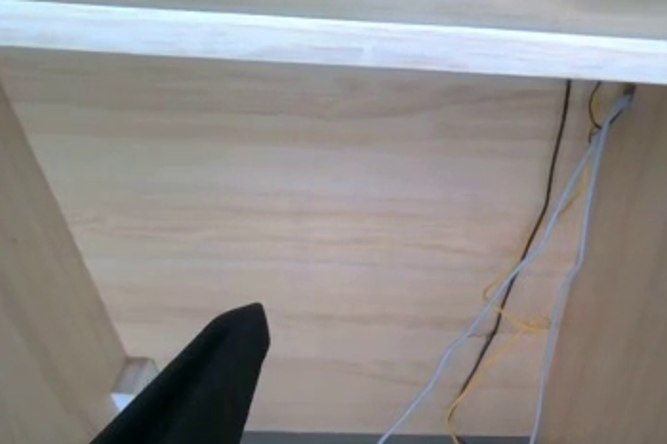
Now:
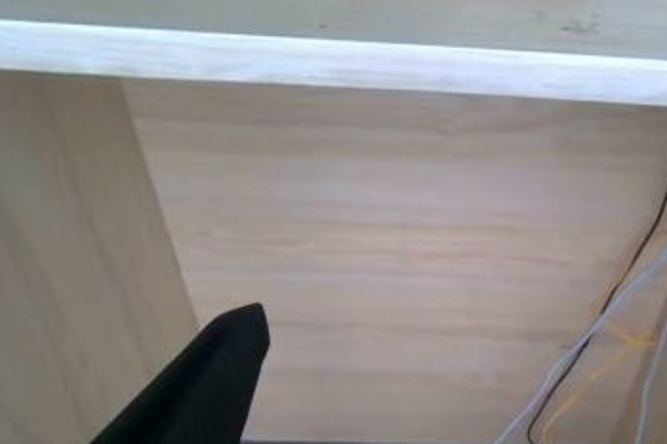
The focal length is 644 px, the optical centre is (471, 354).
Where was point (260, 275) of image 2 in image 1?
[162, 262]
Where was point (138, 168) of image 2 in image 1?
[20, 152]
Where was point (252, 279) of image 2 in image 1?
[155, 266]
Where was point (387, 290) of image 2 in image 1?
[288, 277]
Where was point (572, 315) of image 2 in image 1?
[475, 303]
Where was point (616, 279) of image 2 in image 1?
[514, 266]
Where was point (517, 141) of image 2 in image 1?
[394, 127]
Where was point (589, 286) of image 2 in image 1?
[488, 274]
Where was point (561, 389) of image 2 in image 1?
[476, 378]
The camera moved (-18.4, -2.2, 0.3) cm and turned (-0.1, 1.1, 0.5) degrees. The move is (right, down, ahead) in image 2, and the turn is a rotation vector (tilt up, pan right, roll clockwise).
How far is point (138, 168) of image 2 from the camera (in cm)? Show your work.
Match in image 1: (20, 152)
Lens distortion: small
With the camera's turn undone = (20, 152) rotated by (0.1, -1.1, -0.5) degrees = (-1, 152)
Disparity in x = -1 - 138 = -139 px
Pixels from centre = -1 - 471 = -472 px
Depth = (focal length × move right - pixels from centre × move ahead) / disparity = (644 × (-18.4) - (-472) × 0.3) / (-139) = (-11849.6 - (-141.6)) / (-139) = -11708 / (-139) = 84.2 cm
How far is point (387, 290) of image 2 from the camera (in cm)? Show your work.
Match in image 1: (288, 277)
Lens distortion: small
With the camera's turn undone = (288, 277) rotated by (0.1, -1.1, -0.5) degrees = (274, 277)
Disparity in x = 274 - 387 = -113 px
Pixels from centre = 274 - 471 = -197 px
Depth = (focal length × move right - pixels from centre × move ahead) / disparity = (644 × (-18.4) - (-197) × 0.3) / (-113) = (-11849.6 - (-59.1)) / (-113) = -11790.5 / (-113) = 104.3 cm
